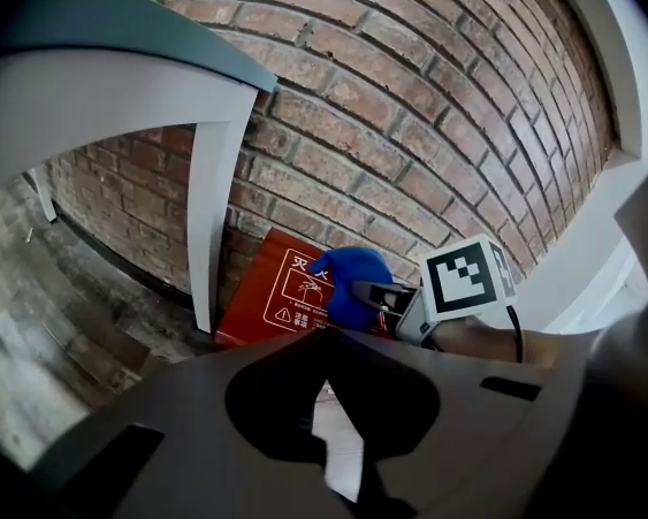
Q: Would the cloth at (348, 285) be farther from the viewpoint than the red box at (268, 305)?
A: Yes
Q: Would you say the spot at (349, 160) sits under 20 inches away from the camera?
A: Yes
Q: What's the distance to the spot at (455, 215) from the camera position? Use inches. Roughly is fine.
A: Roughly 12 inches.
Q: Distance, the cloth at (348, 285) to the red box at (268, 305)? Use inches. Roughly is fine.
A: The distance is about 5 inches.
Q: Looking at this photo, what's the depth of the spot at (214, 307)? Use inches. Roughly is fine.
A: The spot at (214, 307) sits about 20 inches away.
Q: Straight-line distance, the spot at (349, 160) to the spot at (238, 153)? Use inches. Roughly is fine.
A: Estimated: 8 inches.
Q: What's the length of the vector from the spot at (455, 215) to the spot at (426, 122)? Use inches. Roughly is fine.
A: My estimate is 8 inches.
